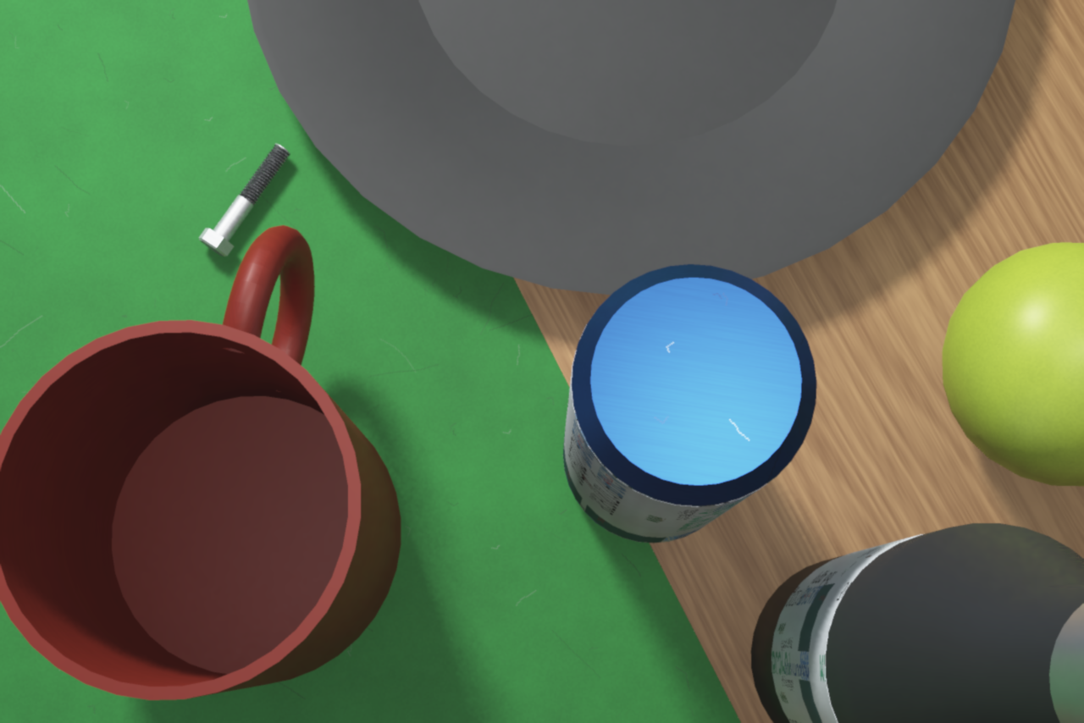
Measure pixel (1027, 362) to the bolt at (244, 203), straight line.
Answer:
235 millimeters
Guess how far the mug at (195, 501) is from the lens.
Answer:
435 millimeters
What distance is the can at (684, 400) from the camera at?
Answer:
308 millimeters
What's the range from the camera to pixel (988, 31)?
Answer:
447 millimeters
